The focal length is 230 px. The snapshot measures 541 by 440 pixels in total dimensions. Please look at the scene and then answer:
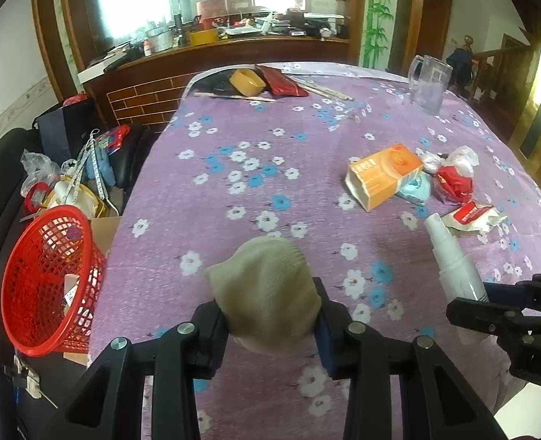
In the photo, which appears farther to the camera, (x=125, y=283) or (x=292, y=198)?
(x=292, y=198)

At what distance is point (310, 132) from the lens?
1.174ft

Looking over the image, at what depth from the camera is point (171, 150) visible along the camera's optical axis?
0.333 m

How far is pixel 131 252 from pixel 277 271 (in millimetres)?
208

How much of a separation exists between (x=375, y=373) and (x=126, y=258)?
25.4 centimetres

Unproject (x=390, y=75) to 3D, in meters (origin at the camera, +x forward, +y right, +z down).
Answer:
(0.570, 0.387, -0.471)

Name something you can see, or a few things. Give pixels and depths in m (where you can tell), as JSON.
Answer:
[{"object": "balled beige sock", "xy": [264, 287], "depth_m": 0.087}, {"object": "red mesh basket", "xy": [48, 277]}, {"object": "red packet", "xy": [281, 81], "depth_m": 0.450}, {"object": "purple flowered table", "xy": [236, 183], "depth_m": 0.286}, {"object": "tape roll", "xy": [247, 81], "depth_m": 0.414}, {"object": "clear glass jug", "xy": [430, 81]}]

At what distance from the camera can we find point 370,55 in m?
0.796

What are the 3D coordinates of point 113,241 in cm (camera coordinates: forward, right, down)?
(23.7, -19.3, 2.6)

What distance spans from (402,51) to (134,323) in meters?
1.192

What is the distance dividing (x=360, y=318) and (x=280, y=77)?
0.512 m

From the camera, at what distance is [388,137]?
357 millimetres

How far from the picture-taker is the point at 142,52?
0.663m

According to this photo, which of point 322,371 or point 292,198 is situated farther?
point 292,198

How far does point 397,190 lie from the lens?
250mm

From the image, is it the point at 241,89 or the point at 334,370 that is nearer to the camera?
the point at 334,370

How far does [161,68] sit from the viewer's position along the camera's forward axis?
70.1cm

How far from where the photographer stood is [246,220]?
0.819ft
